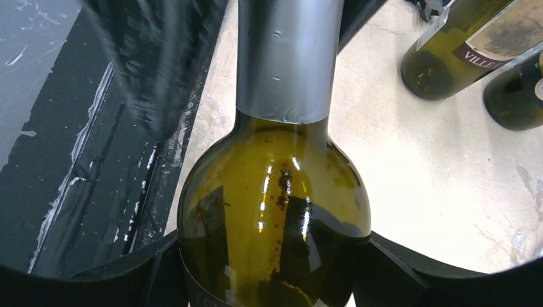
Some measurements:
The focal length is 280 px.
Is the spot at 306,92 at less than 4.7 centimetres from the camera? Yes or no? no
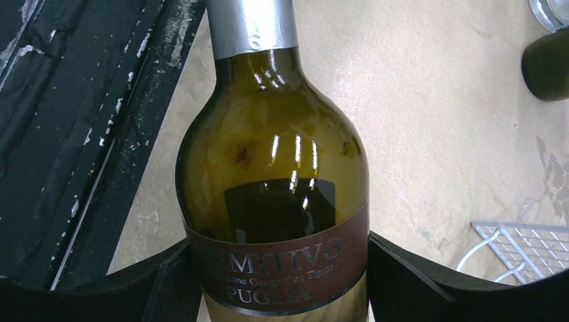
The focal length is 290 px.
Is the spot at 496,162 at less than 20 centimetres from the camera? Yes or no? no
